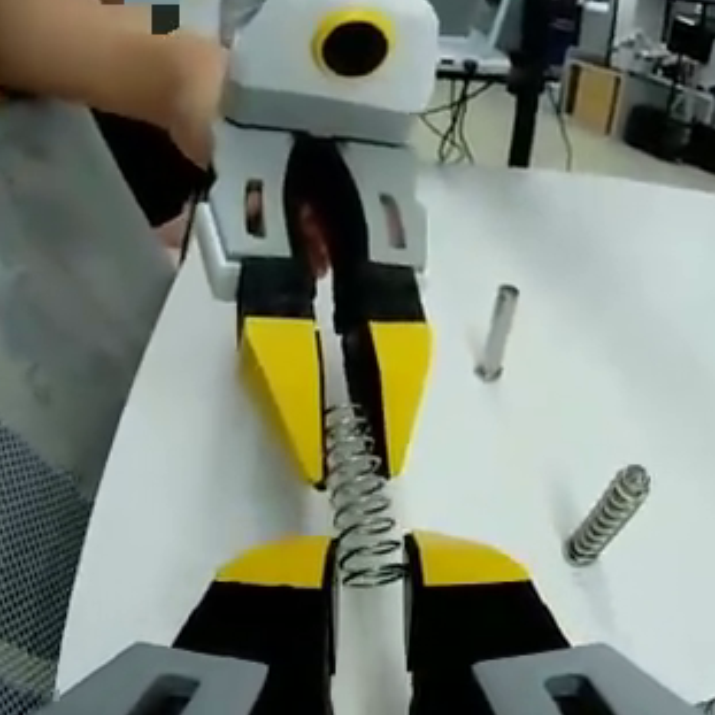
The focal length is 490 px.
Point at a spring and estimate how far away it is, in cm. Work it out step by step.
Location: (368, 539)
Edges: (333, 500), (387, 491)
Span in pixels = √((387 - 333)² + (500 - 491)²) = 55 px
Physical span ≈ 1.5 cm
Distance from the camera = focal length × physical span / span in pixels = 490 × 1.5 / 55 = 13.4 cm
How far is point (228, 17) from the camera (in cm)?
15.2
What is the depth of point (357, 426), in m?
0.141
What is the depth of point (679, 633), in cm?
14.2
